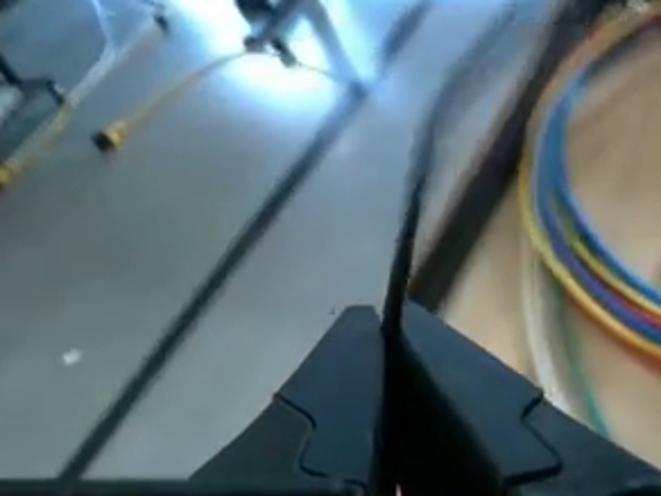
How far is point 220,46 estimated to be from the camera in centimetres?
287.3

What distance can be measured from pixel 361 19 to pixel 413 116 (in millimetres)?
710

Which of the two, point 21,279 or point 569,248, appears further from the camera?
point 21,279

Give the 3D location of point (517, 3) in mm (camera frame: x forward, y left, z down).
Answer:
(2247, -573, -755)

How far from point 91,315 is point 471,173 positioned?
66.09 inches

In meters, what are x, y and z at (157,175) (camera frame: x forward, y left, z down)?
(2.346, 0.563, -0.236)

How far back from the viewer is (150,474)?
148.3cm

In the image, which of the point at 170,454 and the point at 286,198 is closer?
the point at 170,454

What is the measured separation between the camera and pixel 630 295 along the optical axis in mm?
357

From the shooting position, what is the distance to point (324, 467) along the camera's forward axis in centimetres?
6.1

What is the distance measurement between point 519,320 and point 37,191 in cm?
252.6

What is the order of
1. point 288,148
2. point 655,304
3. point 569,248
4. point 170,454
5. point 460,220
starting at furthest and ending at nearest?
point 288,148 > point 170,454 > point 460,220 > point 569,248 > point 655,304

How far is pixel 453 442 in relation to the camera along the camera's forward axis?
70 millimetres

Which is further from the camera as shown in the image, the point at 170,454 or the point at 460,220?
the point at 170,454

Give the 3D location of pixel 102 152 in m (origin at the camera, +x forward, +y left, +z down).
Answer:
(2.627, 0.831, -0.347)

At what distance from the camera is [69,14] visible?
3916mm

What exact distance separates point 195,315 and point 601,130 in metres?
1.43

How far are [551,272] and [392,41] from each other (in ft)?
6.86

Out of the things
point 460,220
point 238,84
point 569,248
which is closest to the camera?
point 569,248

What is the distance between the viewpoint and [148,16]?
343.4 cm

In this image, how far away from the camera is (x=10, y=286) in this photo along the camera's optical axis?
7.283ft

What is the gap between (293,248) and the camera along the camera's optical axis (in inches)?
71.68

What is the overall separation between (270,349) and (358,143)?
69.9cm
